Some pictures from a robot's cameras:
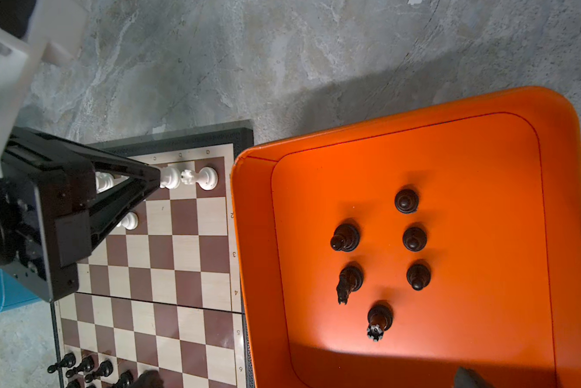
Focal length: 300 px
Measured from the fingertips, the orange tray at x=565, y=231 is 15 centimeters away.
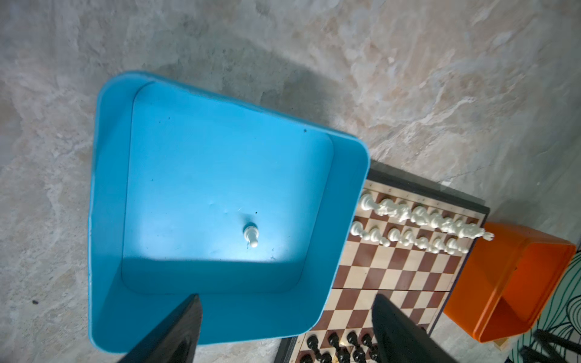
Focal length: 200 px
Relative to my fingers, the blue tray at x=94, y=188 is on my left.
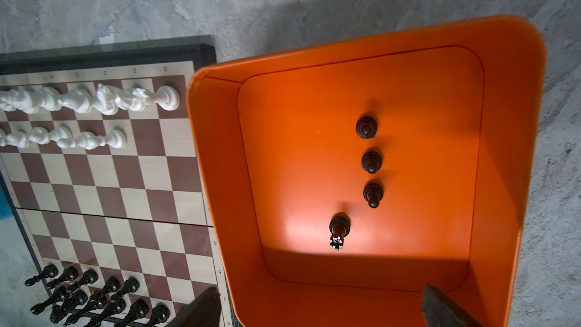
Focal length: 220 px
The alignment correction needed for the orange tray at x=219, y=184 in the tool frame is 7 centimeters to the left and 1 centimeter up.
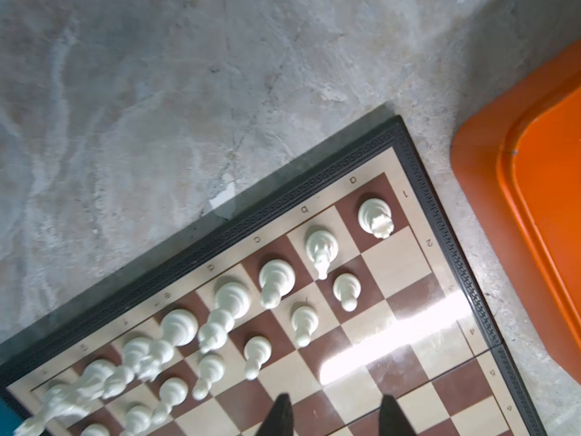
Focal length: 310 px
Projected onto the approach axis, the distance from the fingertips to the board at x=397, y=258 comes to 9 centimeters.
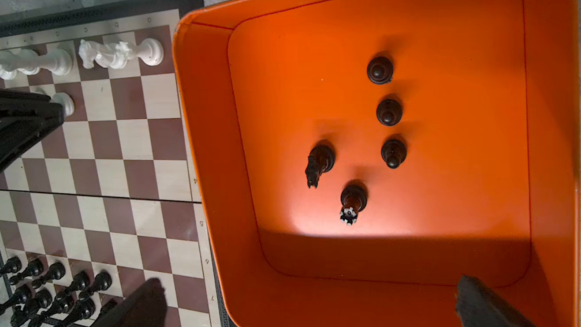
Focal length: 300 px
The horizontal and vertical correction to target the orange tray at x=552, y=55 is 11 centimeters to the right and 5 centimeters up.
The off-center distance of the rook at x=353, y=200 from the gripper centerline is 3 centimeters to the right.
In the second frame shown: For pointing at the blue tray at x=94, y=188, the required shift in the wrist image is up.
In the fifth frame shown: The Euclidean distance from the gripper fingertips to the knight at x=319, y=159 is 10 centimeters.
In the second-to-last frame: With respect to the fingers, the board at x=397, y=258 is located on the right.
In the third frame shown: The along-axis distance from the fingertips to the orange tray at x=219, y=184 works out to 7 centimeters.
